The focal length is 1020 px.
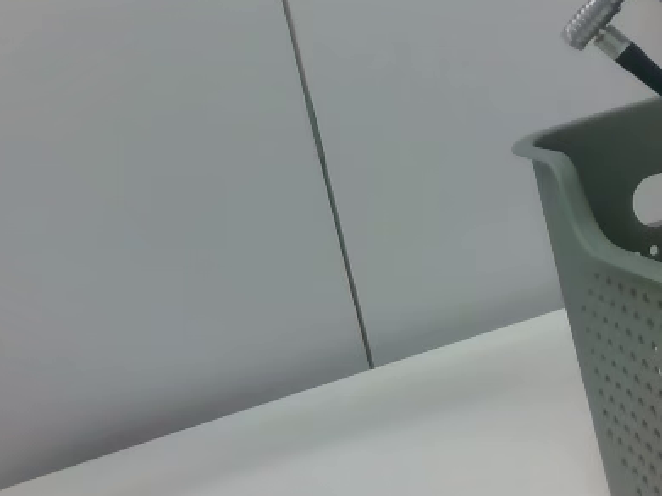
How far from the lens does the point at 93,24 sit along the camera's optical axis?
74.1 centimetres

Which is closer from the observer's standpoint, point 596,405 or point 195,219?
point 596,405

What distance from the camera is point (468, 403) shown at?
2.286 ft

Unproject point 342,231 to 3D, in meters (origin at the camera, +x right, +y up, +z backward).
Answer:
(0.010, 0.014, -0.822)

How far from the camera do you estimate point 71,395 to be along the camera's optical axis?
78.4 cm

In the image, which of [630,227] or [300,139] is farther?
[300,139]

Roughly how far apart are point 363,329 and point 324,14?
0.834 feet

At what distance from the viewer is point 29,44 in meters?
0.732

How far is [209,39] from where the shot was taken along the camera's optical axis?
0.765 meters

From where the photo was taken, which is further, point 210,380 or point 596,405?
point 210,380

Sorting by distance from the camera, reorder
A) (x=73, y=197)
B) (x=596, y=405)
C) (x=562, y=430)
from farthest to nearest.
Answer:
(x=73, y=197), (x=562, y=430), (x=596, y=405)

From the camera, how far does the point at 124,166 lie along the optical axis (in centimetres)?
76.7

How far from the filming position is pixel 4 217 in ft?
2.457

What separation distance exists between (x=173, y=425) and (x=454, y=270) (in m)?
0.260

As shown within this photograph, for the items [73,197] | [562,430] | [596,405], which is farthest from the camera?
[73,197]

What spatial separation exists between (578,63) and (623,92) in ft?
0.156

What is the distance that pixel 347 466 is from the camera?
646mm

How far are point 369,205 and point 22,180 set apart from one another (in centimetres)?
27.0

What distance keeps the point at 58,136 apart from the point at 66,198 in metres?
0.047

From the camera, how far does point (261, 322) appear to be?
81.7 cm

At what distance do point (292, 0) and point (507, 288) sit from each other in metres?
0.296

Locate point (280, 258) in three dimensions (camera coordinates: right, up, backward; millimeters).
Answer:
(-40, -8, -812)

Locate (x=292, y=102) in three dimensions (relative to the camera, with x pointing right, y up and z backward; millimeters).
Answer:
(-30, 113, -791)
